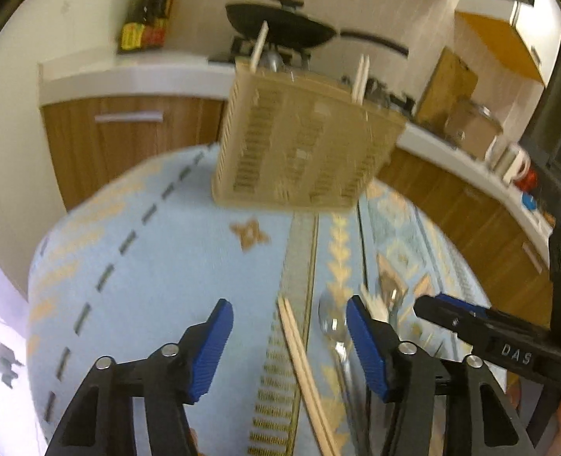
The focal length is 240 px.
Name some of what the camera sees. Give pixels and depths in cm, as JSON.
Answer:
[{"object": "spoon", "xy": [336, 336], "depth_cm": 18.5}, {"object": "patterned cloth", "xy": [155, 266], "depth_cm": 18.3}, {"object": "beige utensil basket", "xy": [303, 145], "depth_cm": 22.1}]

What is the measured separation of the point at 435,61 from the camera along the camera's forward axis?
2.569 ft

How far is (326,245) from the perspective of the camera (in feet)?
0.861

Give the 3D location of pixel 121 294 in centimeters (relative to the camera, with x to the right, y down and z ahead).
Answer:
(-12.8, 5.1, 15.5)

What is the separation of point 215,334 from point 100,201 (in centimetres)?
22.2

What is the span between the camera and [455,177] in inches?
22.51

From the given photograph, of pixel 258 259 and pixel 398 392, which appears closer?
pixel 398 392

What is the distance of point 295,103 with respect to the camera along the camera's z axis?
186mm

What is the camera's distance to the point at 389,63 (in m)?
0.816

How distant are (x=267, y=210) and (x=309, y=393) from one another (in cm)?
19.4

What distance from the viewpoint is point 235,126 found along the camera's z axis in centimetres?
19.6

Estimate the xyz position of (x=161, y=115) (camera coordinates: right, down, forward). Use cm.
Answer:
(-21.3, -20.3, 35.7)

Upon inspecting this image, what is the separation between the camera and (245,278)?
203 mm

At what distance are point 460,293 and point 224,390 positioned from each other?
1.133ft

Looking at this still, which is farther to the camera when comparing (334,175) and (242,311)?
(334,175)

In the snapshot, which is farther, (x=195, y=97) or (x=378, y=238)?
(x=195, y=97)

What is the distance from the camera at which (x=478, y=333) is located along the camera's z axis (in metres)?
0.099

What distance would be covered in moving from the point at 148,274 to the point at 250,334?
0.322 ft
